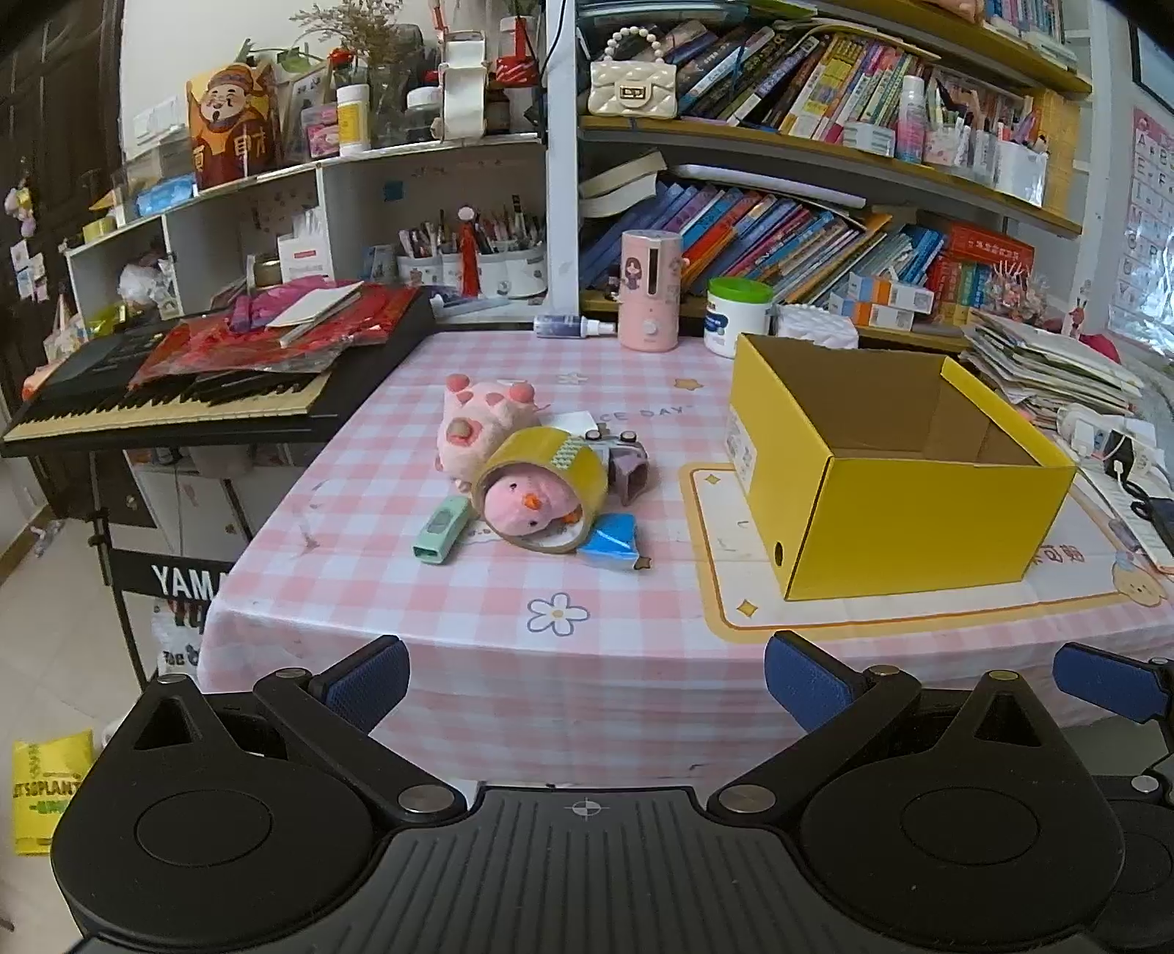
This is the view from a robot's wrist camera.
I'd like the distance from the camera to the yellow box at column 886, row 472. Give it in inches. -> Roughly 12 inches.
Which one is deeper in the image, the pink plush pig at column 486, row 412 or the pink cylinder? -> The pink cylinder.
is the small pink toy at column 527, row 498 over 5.4 inches wide -> Nope.
